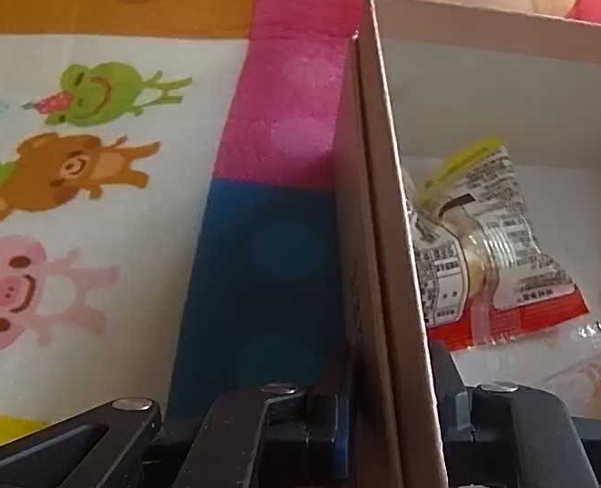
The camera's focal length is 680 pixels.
the point at (390, 339) observed depth (inches): 5.0
pixel of the box: (572, 48)
